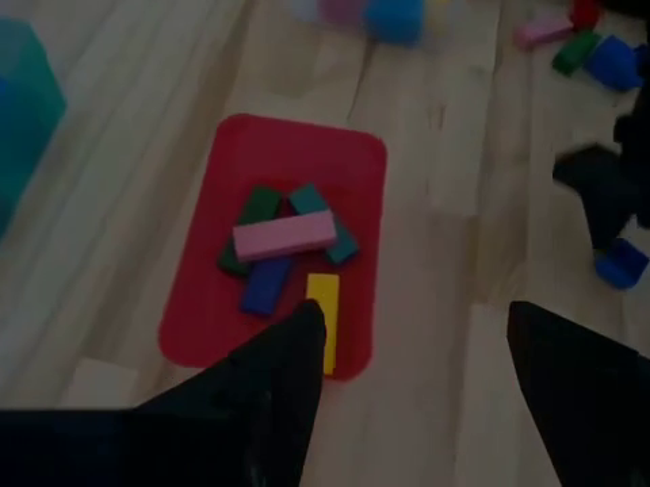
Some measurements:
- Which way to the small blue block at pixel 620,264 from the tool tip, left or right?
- Right
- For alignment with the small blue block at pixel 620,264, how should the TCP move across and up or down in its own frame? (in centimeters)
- 19.6 centimeters right; 8.8 centimeters down
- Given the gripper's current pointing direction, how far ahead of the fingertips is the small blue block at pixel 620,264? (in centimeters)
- About 25.6 centimeters
